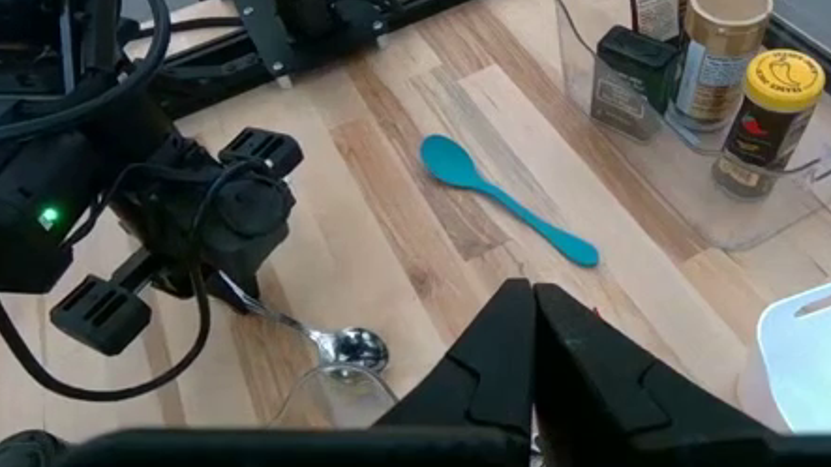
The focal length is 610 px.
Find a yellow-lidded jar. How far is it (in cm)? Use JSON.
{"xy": [786, 77], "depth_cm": 39.7}
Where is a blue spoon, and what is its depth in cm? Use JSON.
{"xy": [449, 164], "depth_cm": 51.6}
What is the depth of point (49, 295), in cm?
47.9
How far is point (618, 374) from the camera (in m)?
0.069
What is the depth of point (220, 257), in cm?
34.9
